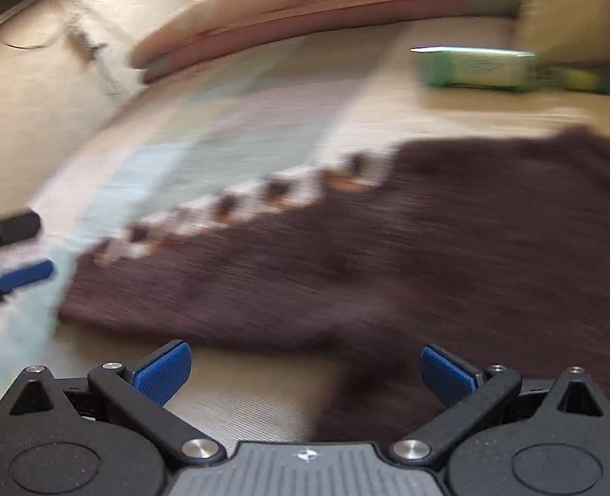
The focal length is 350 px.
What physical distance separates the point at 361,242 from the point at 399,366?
0.299 feet

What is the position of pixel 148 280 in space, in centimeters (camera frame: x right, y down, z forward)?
(-14.1, 2.9, 29.9)

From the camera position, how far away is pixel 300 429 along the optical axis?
17.7 cm

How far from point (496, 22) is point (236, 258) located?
0.583 metres

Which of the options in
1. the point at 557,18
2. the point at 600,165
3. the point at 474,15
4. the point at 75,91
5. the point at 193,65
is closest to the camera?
the point at 600,165

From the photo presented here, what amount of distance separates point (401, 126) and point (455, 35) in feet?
0.944

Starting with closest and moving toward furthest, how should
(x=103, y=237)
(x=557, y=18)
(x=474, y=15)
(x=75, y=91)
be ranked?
1. (x=557, y=18)
2. (x=103, y=237)
3. (x=474, y=15)
4. (x=75, y=91)

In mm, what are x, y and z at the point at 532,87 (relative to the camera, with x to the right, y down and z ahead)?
(244, -176, 299)

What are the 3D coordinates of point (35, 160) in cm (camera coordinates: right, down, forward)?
(-113.1, -37.9, 115.7)

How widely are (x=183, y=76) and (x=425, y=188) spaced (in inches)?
32.77

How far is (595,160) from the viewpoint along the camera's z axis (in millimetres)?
199

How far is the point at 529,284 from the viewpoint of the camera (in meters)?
0.176

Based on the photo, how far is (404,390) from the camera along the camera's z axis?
0.166 meters

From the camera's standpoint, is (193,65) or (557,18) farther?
(193,65)

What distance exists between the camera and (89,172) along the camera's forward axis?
0.642 m

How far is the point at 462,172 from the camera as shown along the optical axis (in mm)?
244

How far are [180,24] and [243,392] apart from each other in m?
0.972

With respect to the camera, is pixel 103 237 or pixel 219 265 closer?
pixel 219 265

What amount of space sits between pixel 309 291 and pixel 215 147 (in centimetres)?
30.5

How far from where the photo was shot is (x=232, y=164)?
0.406 m

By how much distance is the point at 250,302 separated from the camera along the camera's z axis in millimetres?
239

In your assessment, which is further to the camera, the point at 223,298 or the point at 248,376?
the point at 223,298

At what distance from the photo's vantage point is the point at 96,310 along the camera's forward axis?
0.295 m
